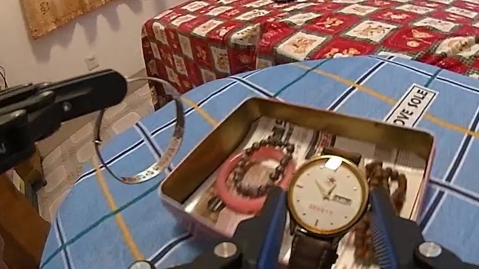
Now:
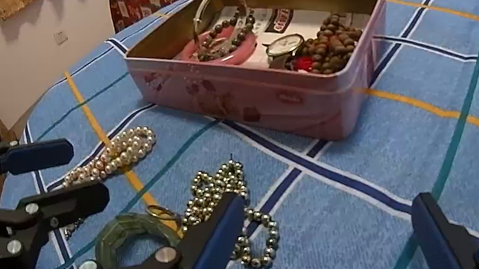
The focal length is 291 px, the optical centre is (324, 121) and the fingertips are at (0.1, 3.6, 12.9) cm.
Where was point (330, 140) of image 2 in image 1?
out of view
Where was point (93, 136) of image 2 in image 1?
[130, 256]
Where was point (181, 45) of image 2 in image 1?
[216, 161]
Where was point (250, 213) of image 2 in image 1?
out of view
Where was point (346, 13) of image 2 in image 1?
[391, 147]
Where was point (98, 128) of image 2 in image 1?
[135, 250]
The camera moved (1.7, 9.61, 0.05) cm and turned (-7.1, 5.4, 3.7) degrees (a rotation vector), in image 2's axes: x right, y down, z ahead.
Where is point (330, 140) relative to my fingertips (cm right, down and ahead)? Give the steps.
In image 1: out of view, so can't triangulate
Depth: about 18.0 cm
Right of the camera = (x - centre x) * depth / focal length = (330 - 324) * 18.0 / 291 = 0.4 cm
Down from the camera = (y - centre y) * depth / focal length = (140 - 121) * 18.0 / 291 = 1.2 cm
Offset = (right, down, depth) - fingertips = (0.4, 1.2, 18.0) - (0.1, 3.6, 12.9) = (0.3, -2.4, 5.1) cm
Between the fingers? no
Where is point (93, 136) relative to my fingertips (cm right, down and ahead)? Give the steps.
In image 1: (130, 256)
Lens distortion: too large to triangulate
Depth: about 19.4 cm
Right of the camera: about -20.0 cm
Down from the camera: about 1.2 cm
Offset = (right, down, depth) - fingertips = (-20.0, 1.2, 19.4) - (0.1, 3.6, 12.9) = (-20.1, -2.4, 6.5) cm
Between the fingers? no
